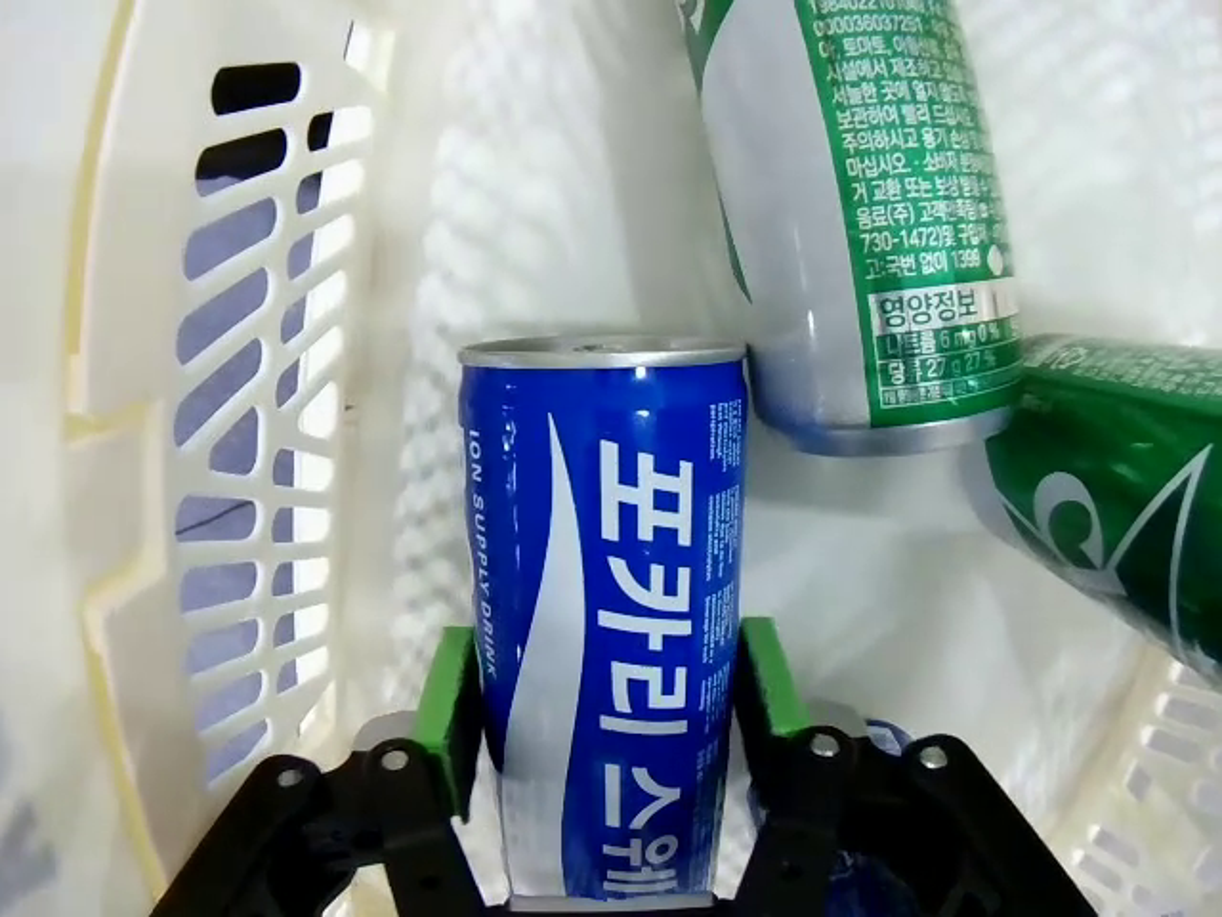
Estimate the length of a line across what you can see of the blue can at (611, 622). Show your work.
Actual size ≈ 4.7 cm
Edges: (474, 622), (737, 622)
Size in the image = 737 − 474 = 263 px
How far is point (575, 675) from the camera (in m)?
0.11
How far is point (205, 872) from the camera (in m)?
0.07
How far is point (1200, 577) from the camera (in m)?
0.07
